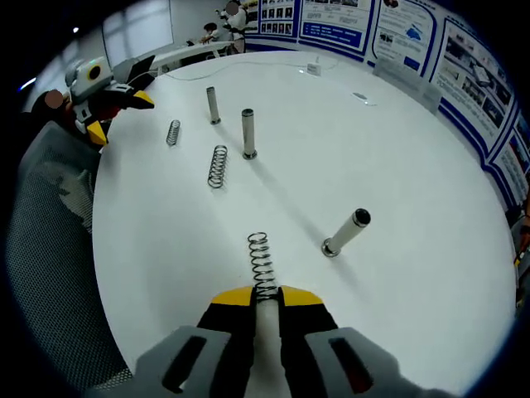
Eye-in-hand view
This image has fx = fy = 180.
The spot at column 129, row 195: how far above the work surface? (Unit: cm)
0.0 cm.
